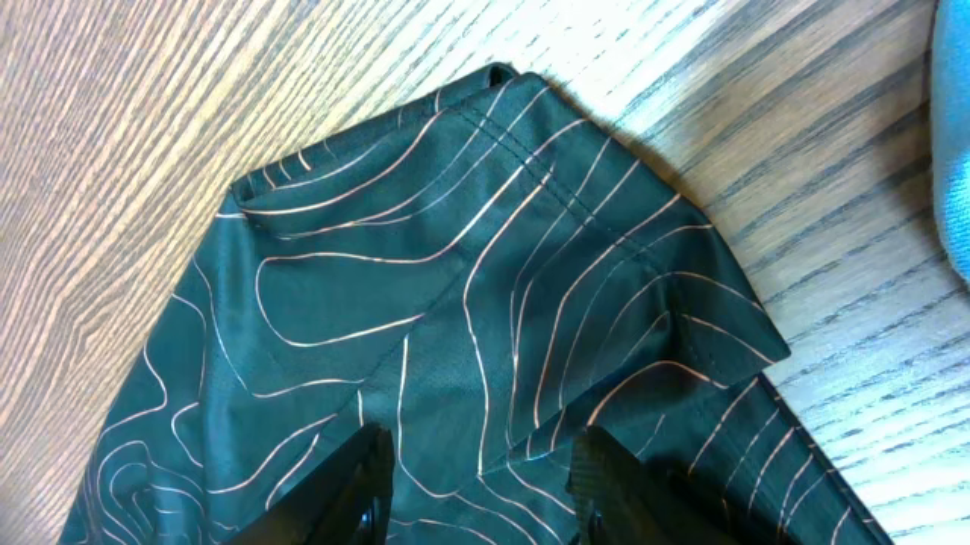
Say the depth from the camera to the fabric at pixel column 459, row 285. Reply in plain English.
In camera coordinates, the fabric at pixel column 459, row 285 has a depth of 152 millimeters.
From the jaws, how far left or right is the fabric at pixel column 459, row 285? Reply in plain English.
The side-to-side move that centers the gripper on the fabric at pixel column 459, row 285 is 7 millimeters left.
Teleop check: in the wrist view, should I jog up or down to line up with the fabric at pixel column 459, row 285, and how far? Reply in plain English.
In the wrist view, the vertical jog that puts the tool tip in line with the fabric at pixel column 459, row 285 is 4 millimeters up.
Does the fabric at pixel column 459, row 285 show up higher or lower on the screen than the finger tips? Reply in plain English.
In the frame, the fabric at pixel column 459, row 285 appears higher than the finger tips.
